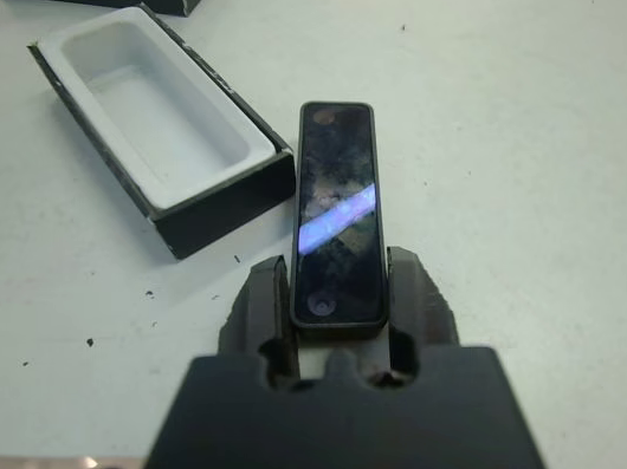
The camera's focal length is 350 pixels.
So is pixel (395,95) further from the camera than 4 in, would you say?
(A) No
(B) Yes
B
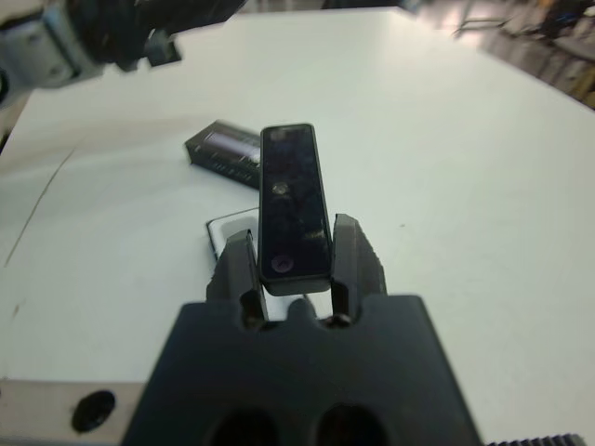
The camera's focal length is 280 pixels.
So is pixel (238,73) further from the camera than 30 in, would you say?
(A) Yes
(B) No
B
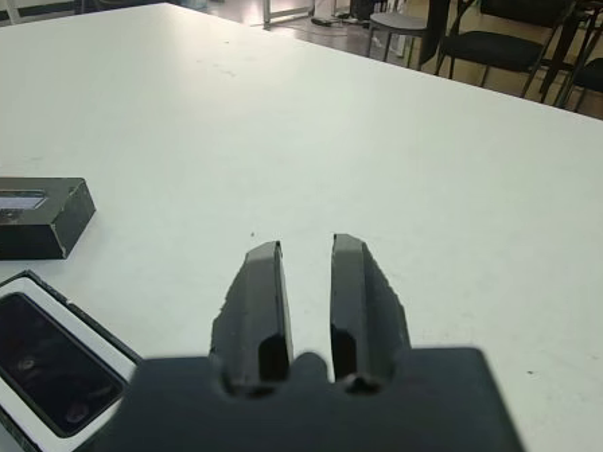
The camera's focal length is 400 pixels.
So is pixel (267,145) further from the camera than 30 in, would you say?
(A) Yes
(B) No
B
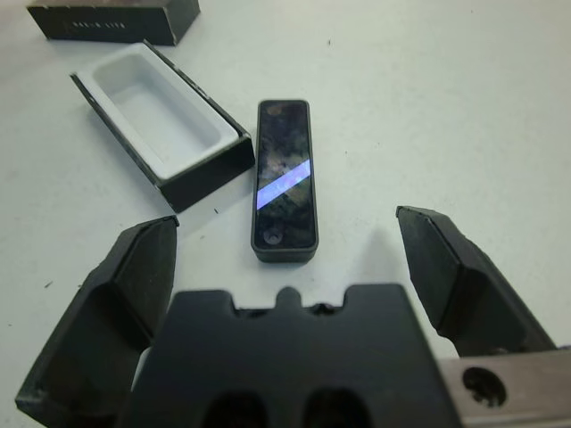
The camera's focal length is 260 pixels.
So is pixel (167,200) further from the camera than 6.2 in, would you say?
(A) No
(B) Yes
A
